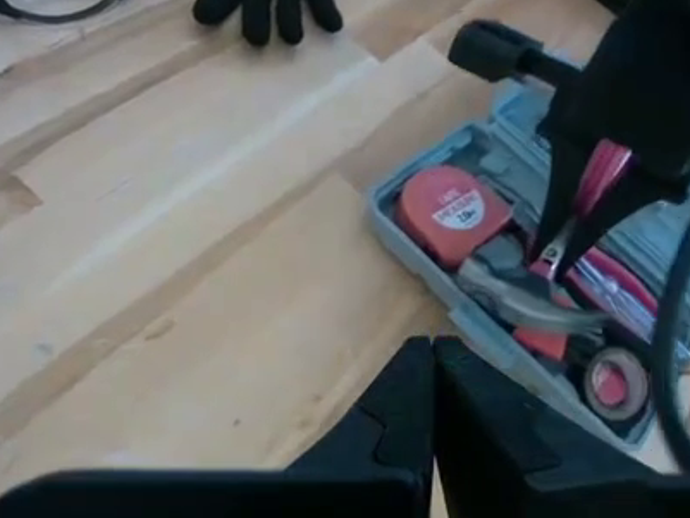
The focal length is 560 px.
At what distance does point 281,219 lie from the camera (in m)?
0.33

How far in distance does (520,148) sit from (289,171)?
0.516ft

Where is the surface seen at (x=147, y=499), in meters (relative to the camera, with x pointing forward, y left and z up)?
(0.035, 0.012, -0.015)

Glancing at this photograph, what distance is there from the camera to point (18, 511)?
36mm

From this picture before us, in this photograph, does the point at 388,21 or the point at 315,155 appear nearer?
the point at 315,155

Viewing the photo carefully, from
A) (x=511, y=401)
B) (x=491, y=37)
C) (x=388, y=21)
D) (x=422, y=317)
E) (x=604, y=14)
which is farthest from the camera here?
(x=604, y=14)

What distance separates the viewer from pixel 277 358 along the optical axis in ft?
0.93

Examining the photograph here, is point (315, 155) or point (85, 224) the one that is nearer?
point (85, 224)

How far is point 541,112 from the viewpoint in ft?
1.43

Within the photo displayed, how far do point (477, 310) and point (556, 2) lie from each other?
0.38m

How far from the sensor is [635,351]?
1.007ft

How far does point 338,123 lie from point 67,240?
0.18 meters

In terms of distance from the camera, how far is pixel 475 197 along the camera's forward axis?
1.111 ft

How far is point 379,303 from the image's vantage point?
1.037 feet

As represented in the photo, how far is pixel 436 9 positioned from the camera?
1.551 ft

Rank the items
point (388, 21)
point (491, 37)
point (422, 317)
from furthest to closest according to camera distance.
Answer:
point (388, 21)
point (422, 317)
point (491, 37)

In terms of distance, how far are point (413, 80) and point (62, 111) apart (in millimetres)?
238

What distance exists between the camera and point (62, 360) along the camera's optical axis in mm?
259

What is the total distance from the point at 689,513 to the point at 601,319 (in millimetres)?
305

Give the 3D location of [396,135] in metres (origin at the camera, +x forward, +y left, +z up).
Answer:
(0.386, -0.036, 0.086)

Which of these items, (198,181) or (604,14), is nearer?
(198,181)

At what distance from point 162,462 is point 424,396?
0.680ft

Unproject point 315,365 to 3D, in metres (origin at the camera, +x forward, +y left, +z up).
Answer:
(0.288, 0.015, -0.055)
